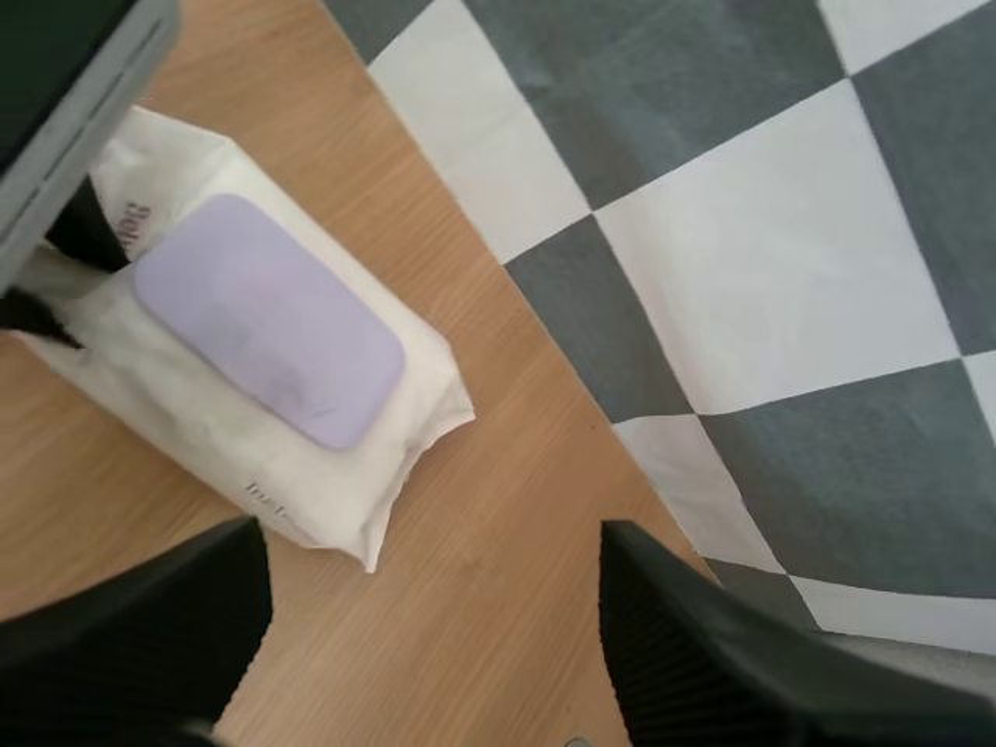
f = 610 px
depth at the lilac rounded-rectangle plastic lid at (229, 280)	24.0 cm
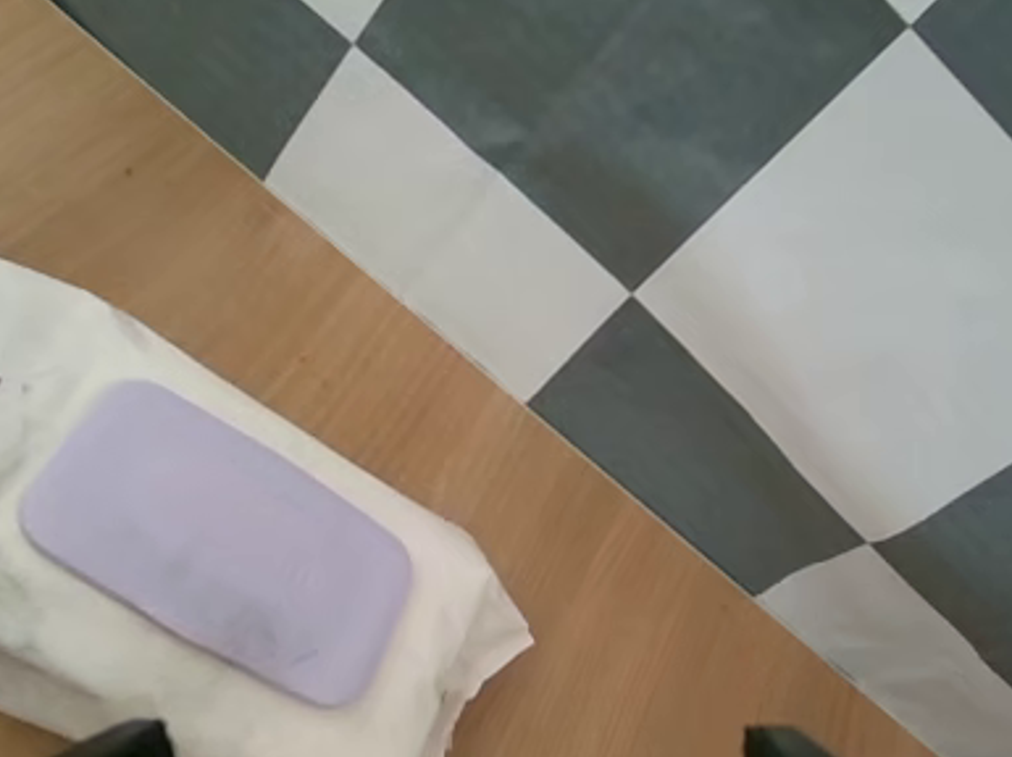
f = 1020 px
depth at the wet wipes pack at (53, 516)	27.6 cm
